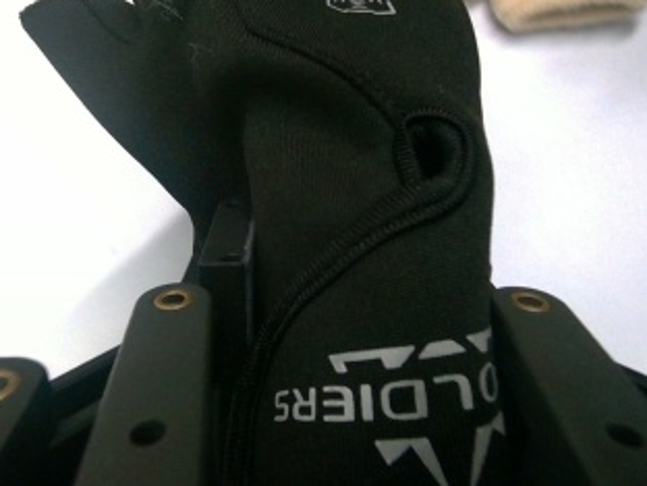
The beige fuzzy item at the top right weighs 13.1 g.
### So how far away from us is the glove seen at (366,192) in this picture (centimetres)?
8.0 cm

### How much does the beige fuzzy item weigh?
13.1 g

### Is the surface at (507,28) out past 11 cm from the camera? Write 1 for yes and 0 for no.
1

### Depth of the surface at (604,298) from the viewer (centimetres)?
19.4 cm

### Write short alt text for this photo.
A black glove-like fabric item with upside-down pale lettering sits between dark gripper fingers over a white surface.

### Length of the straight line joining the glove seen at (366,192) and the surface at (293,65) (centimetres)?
2.7 cm

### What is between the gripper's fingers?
A black fabric item that looks like a glove is between the fingers.

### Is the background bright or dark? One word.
Bright

